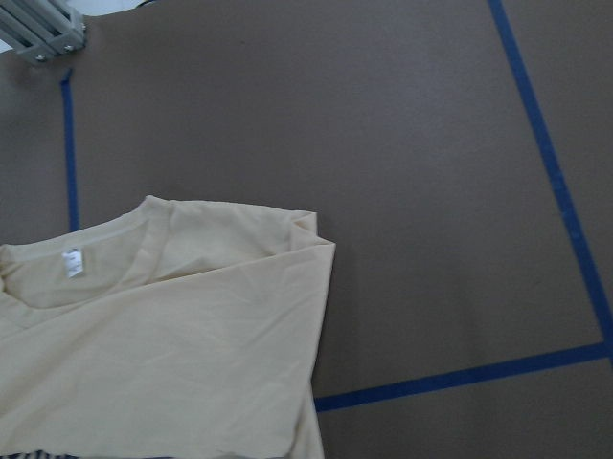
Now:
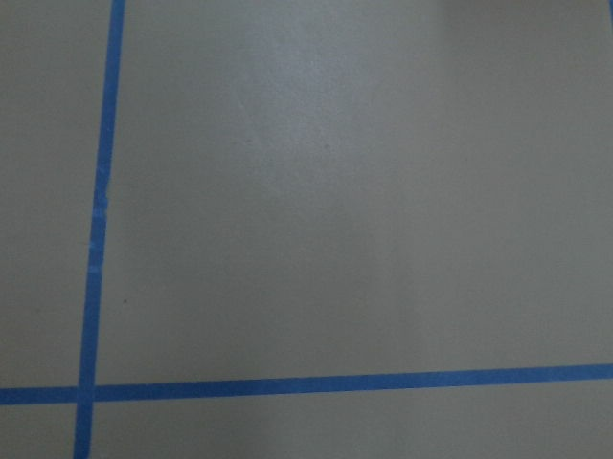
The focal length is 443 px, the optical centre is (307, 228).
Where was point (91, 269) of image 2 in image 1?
[573, 235]
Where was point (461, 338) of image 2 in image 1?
out of view
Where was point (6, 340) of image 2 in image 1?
[520, 313]
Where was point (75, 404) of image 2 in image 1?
[607, 359]
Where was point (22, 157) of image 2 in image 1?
[467, 154]
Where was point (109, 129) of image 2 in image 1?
[536, 110]
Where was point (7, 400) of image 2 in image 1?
[543, 364]
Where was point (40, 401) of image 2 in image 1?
[575, 360]
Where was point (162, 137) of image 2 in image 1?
[588, 103]
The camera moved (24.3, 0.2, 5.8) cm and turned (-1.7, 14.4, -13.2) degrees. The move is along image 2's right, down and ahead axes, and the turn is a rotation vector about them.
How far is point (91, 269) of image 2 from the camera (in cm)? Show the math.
Same point in image 1: (573, 235)
Lens distortion: small
Corrected for the turn = (573, 235) rotated by (1.7, -14.4, 13.2) degrees = (433, 264)
Shift in x = 433 - 91 = 342 px
Pixels from centre = 433 - 307 = 126 px
Depth = (focal length * move right - pixels from centre * move ahead) / shift = (443 * 24.3 - 126 * 5.8) / 342 = (10764.9 - 730.8) / 342 = 10034.1 / 342 = 29.3 cm
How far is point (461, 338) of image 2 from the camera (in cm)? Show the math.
Same point in image 1: out of view, so can't triangulate
Depth: about 30.4 cm
